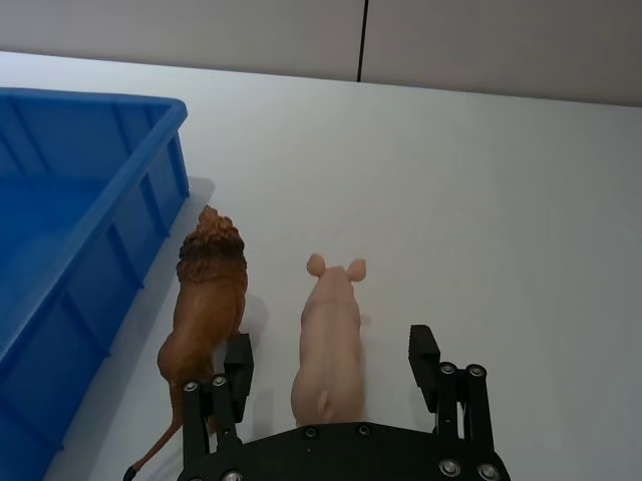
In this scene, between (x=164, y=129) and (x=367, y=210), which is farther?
(x=367, y=210)

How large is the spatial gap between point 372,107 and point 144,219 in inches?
11.41

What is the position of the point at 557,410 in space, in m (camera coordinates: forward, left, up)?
(0.199, -0.121, -0.086)

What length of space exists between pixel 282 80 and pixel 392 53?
0.14m

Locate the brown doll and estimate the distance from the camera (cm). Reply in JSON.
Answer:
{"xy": [205, 300], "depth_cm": 17.8}

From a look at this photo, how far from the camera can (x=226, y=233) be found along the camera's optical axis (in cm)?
18.6

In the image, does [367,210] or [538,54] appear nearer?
[367,210]

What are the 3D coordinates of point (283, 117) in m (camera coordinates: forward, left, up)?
(0.416, 0.038, 0.130)

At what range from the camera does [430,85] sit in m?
0.49

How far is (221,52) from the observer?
19.41 inches

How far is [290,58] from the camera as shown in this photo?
1.601 feet

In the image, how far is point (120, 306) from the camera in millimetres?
222

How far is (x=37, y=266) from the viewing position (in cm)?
25.3

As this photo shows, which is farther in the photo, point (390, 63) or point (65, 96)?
point (390, 63)

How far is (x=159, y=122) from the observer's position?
25.6 cm

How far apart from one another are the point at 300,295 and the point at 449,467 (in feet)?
0.52

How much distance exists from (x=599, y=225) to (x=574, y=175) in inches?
2.71

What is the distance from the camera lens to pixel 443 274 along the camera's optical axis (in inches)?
10.40
